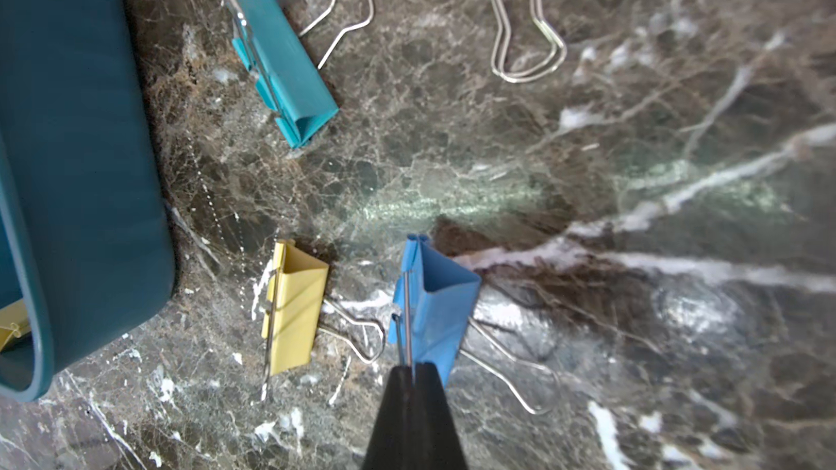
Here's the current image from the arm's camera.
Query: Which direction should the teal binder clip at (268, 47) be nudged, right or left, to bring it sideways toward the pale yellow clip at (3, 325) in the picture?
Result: Left
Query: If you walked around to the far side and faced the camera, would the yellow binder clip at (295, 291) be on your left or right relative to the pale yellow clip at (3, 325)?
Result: Left
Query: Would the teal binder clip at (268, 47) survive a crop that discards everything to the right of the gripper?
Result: Yes
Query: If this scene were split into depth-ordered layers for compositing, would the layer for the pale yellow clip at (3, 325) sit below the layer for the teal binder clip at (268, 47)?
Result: Yes
